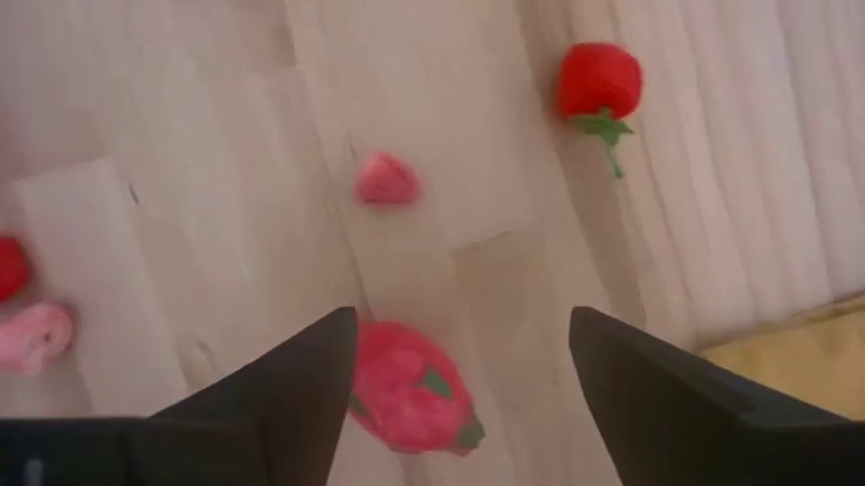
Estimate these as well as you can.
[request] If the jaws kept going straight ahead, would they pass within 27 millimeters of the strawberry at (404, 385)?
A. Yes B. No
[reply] B
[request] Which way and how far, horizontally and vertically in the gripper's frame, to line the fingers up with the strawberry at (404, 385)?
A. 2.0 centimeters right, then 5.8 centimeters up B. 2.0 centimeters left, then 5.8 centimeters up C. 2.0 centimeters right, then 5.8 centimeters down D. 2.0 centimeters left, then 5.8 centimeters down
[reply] D
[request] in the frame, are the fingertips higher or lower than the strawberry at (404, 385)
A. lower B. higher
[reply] B
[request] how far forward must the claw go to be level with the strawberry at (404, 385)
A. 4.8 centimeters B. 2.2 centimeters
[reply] A
